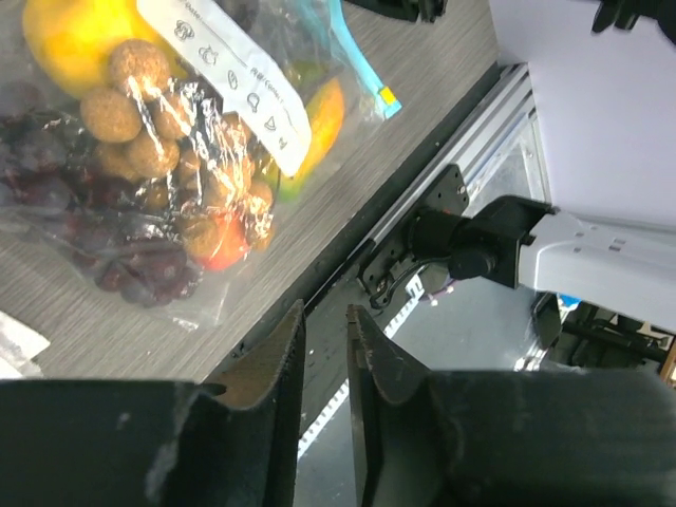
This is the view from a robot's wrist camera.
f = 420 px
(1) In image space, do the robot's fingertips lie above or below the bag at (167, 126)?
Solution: Below
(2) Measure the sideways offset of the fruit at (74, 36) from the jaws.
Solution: Left 4.9 in
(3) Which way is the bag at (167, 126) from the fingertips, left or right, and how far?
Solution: Left 3.4 in
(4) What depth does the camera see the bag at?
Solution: About 8.6 in
